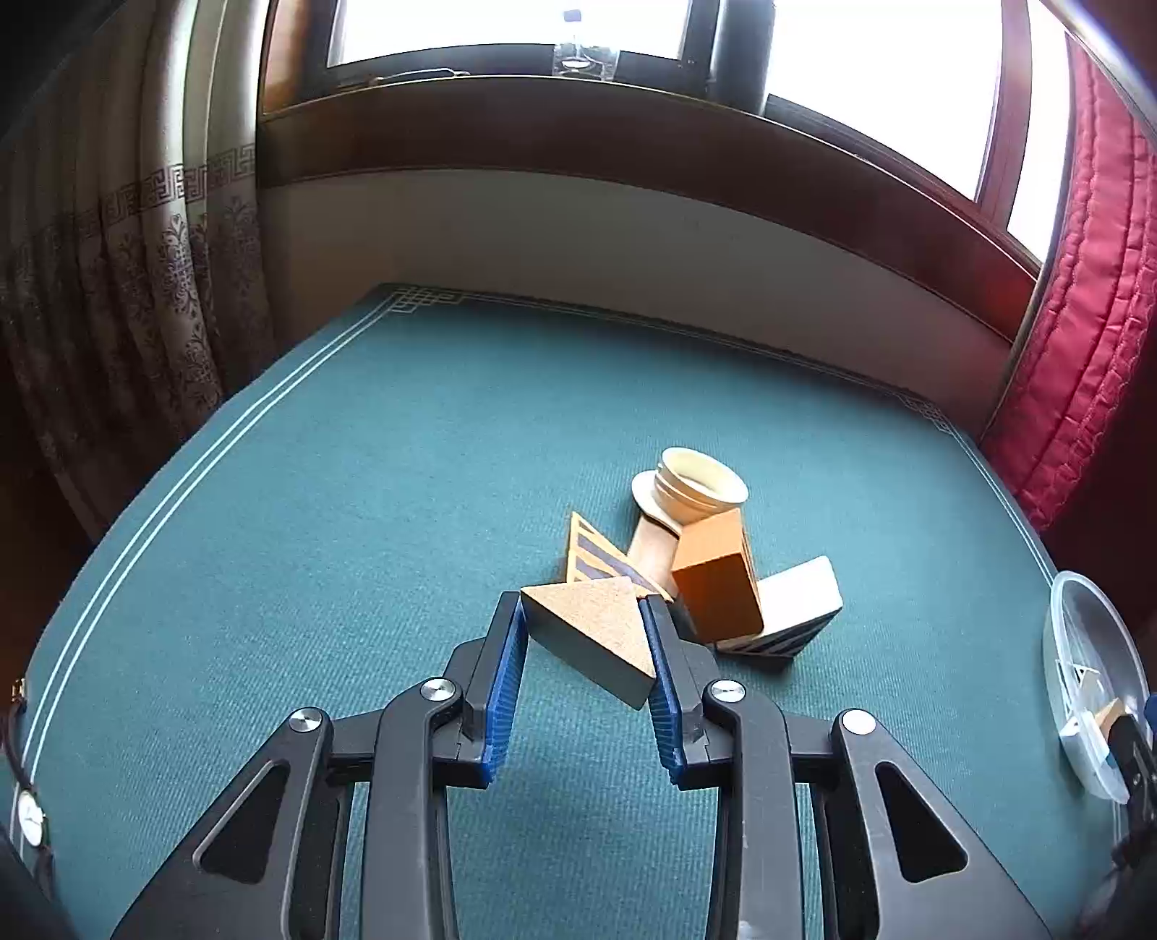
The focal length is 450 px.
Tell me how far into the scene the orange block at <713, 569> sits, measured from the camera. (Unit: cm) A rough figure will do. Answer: It's roughly 17 centimeters from the lens.
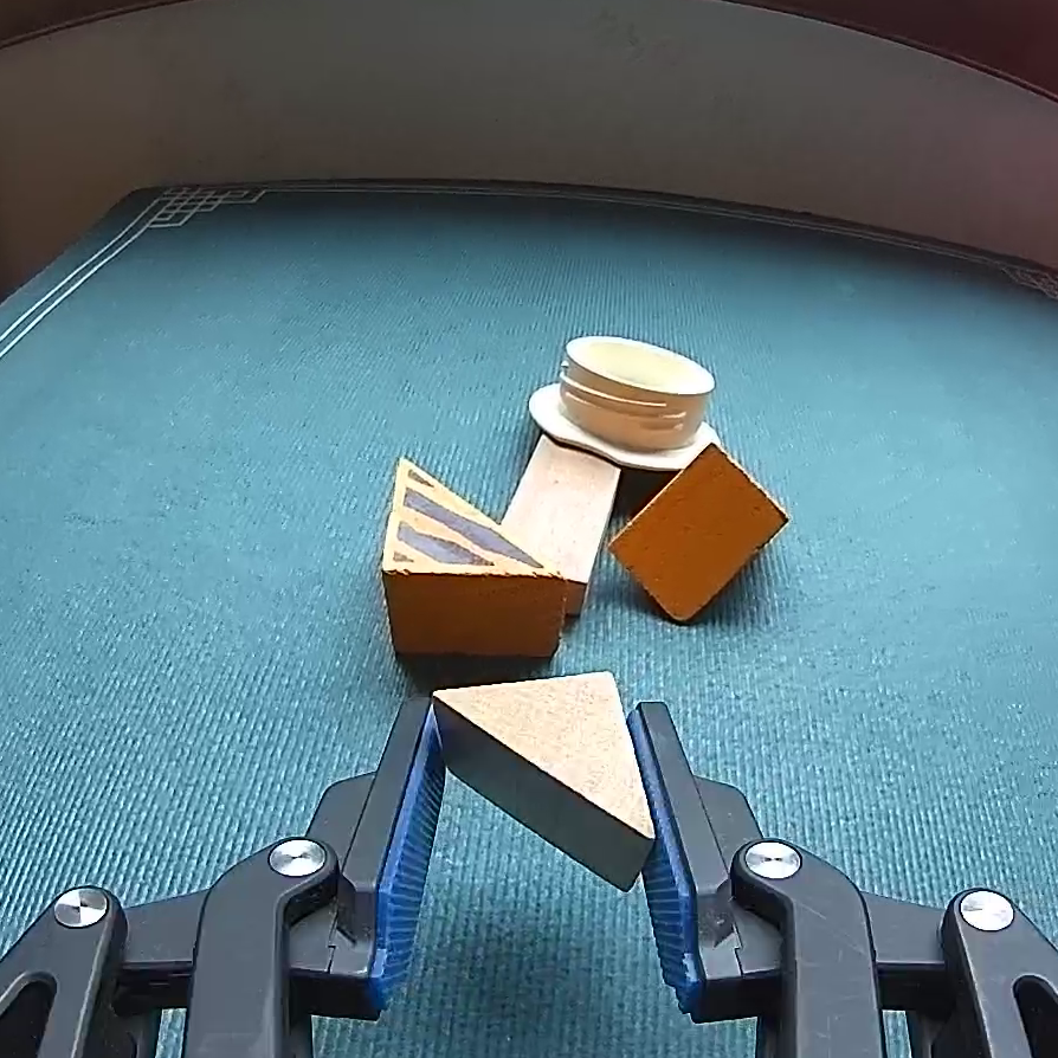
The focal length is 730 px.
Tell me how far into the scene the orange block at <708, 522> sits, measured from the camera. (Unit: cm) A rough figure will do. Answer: It's roughly 19 centimeters from the lens.
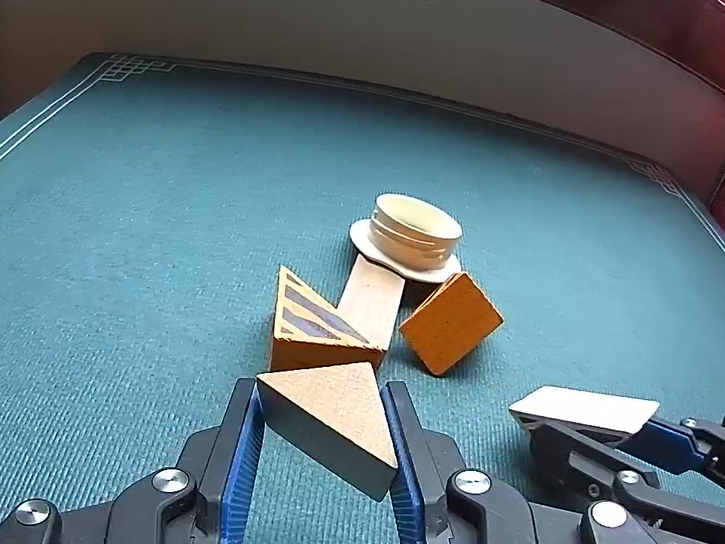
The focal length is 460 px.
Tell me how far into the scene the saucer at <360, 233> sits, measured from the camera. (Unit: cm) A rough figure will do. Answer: It's roughly 25 centimeters from the lens.
